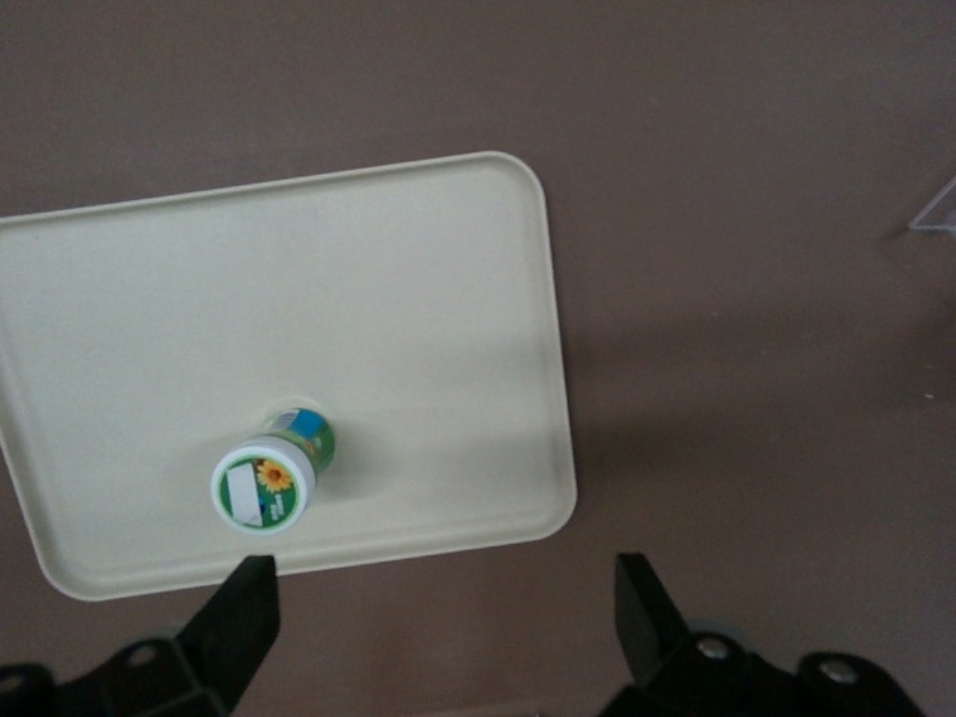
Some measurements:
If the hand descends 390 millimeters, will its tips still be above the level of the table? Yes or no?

No.

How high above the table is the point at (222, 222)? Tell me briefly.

It's 0 millimeters up.

